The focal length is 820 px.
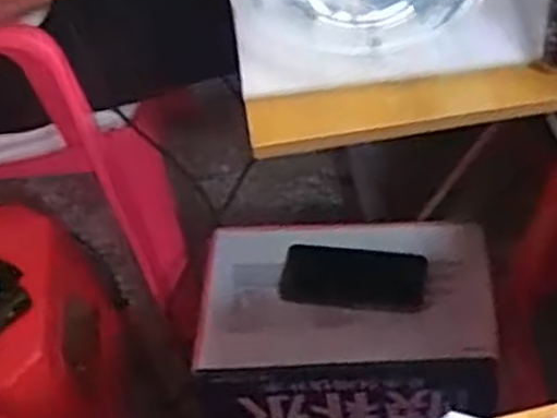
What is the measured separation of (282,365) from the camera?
0.882 metres

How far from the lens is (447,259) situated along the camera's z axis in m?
0.938

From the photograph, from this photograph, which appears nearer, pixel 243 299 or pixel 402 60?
pixel 402 60

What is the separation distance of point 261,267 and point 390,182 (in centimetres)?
38.5

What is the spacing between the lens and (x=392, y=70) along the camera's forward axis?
718 millimetres

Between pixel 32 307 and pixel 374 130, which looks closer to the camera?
pixel 374 130

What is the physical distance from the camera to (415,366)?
882 mm

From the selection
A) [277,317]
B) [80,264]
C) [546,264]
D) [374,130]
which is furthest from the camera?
[80,264]

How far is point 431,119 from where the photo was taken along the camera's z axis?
67.7 centimetres

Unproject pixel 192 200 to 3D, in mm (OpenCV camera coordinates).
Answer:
(-102, -11, 1050)

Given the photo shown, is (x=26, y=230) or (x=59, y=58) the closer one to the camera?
(x=59, y=58)

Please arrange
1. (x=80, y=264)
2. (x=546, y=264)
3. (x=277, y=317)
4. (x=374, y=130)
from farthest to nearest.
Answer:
(x=80, y=264)
(x=277, y=317)
(x=546, y=264)
(x=374, y=130)

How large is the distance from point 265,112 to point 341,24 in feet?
0.366

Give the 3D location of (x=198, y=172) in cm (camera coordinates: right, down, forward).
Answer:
(-10.2, -4.8, 113.5)

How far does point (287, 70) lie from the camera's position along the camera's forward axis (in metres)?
0.725

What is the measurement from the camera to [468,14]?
2.458ft

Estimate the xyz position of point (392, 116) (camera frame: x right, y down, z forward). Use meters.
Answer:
(0.096, -0.078, 0.681)

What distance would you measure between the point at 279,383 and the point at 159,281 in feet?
0.781

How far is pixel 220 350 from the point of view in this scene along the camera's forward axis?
886 millimetres

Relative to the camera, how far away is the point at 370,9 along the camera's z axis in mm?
755

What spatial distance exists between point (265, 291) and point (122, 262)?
1.183 feet

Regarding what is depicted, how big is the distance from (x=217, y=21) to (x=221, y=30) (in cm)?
2.5

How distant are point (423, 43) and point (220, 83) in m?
0.369
